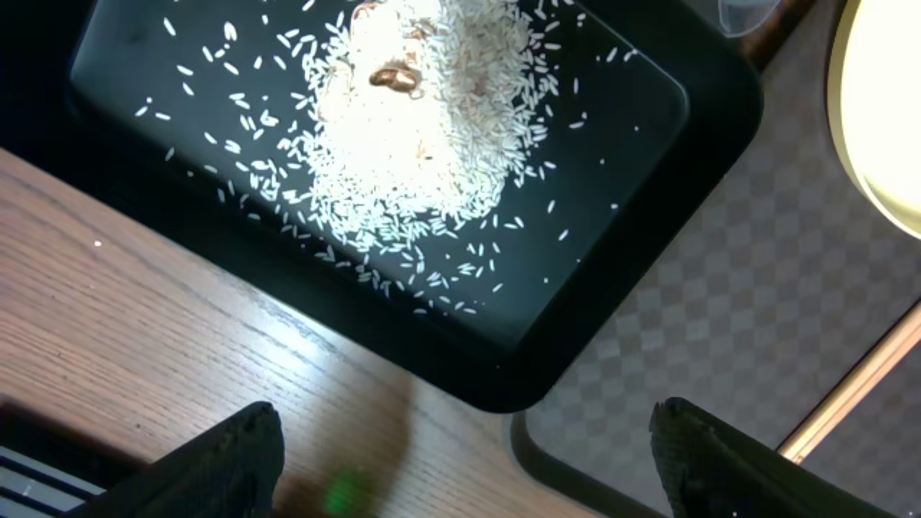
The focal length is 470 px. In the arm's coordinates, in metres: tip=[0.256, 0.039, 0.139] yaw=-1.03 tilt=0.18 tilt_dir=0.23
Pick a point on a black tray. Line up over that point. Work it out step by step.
Black tray: at (669, 102)
Going straight down, the gripper lands at: (447, 243)
Gap right in the image ≈ 0.104 m
Gap up in the image ≈ 0.070 m
Image right, in the arm's axes = (cos(yaw), sin(yaw)) = (cos(-1.03), sin(-1.03)) = (0.515, -0.857)
Image up, in the arm's axes = (-sin(yaw), cos(yaw)) = (0.857, 0.515)
Move = gap right × image right + gap up × image up = 0.104 × (0.515, -0.857) + 0.070 × (0.857, 0.515) = (0.114, -0.053) m
Goal = tip + move = (0.256, 0.039) + (0.114, -0.053) = (0.370, -0.014) m
Length of the move = √(0.114² + (-0.053)²) = 0.126 m
Lined up before the move (within 0.02 m)? 0.126 ≥ 0.02, so no
